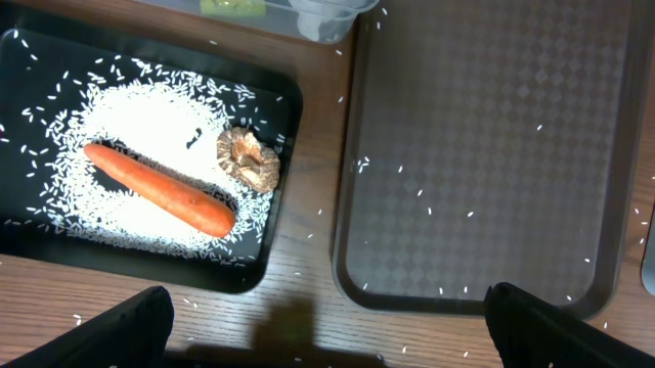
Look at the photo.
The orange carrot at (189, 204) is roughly 0.024 m across.
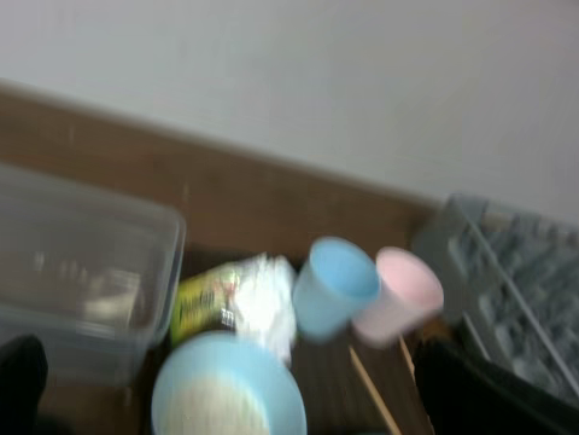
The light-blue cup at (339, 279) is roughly 0.093 m across.
